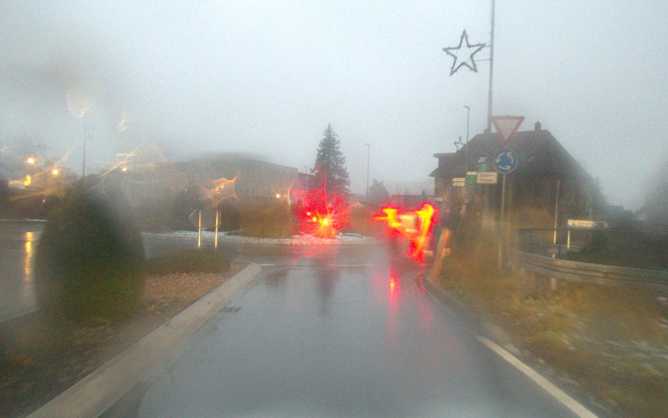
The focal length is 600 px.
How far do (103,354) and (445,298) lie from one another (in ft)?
21.7

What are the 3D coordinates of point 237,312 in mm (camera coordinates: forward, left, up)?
(8922, 1428, -1464)

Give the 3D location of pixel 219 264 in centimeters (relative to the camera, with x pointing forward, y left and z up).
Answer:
(1256, 240, -112)

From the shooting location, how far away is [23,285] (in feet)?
22.2

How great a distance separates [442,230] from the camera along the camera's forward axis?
20.9 m

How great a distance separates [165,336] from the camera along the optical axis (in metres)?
6.60

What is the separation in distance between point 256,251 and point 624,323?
59.0ft

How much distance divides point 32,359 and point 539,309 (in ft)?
21.8

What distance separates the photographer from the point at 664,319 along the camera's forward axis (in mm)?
8522

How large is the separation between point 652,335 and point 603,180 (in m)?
23.6

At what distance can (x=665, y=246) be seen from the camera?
14.3 m

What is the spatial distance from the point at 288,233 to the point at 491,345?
1827 centimetres

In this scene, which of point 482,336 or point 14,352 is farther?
point 482,336

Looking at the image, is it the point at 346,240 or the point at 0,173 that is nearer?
the point at 346,240

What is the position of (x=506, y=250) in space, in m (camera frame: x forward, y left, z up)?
(16.55, -4.81, -1.12)

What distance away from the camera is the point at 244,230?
2476cm

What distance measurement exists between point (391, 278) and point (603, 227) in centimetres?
1409

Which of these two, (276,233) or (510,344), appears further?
(276,233)

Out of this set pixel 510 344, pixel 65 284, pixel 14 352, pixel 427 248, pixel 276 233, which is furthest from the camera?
pixel 276 233

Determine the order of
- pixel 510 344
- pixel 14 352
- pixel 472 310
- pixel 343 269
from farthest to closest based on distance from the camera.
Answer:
pixel 343 269 > pixel 472 310 > pixel 510 344 > pixel 14 352

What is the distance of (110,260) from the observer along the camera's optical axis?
271 inches

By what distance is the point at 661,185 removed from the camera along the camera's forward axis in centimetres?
3870

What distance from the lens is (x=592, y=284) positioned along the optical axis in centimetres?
886
